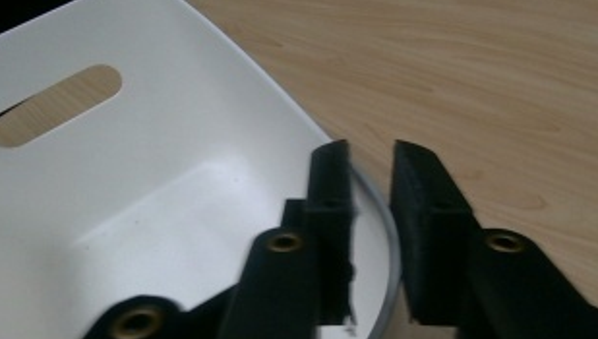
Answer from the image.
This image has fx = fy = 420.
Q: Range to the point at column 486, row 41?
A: Maybe 35.5 cm.
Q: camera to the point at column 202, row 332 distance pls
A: That's 6.2 cm.
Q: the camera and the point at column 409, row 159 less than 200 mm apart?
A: Yes.
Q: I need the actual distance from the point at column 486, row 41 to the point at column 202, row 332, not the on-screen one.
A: Approximately 36.9 cm.
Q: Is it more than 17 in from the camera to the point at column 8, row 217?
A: No.
